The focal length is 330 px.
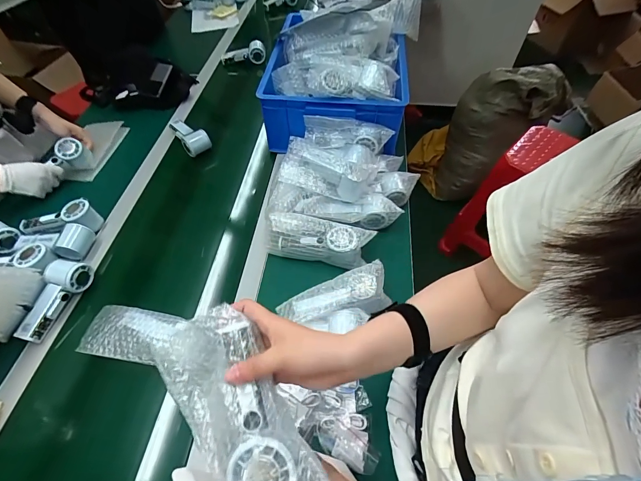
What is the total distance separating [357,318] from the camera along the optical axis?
53.0 cm

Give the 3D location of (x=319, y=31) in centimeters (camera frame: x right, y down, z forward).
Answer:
(-0.2, -49.7, 78.1)

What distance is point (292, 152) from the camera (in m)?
0.704

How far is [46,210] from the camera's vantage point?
0.812 metres

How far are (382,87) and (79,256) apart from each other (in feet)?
2.387

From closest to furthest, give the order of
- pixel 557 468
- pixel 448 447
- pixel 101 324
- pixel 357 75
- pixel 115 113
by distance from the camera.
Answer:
pixel 557 468, pixel 448 447, pixel 101 324, pixel 357 75, pixel 115 113

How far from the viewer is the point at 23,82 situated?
1626 millimetres

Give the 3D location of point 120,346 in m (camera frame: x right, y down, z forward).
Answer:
(-0.323, 0.171, 0.530)

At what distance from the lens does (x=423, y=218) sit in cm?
175.4

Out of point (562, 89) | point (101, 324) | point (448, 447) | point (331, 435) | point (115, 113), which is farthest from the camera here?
point (562, 89)

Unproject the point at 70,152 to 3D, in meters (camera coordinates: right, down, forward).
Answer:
(-0.603, -0.212, 0.790)

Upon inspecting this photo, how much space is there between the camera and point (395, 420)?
46.3cm

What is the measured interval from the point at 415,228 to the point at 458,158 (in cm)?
41.0

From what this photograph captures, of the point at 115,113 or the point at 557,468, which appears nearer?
the point at 557,468

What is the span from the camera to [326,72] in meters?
0.706

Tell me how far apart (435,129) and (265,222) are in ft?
5.306

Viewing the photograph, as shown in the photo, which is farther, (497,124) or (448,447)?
(497,124)

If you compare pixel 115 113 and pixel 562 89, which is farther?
pixel 562 89

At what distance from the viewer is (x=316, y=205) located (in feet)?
2.218

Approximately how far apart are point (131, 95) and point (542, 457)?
118.6 cm

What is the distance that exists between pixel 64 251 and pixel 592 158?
833 mm

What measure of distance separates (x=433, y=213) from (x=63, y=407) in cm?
163.1

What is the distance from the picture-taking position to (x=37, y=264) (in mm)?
615
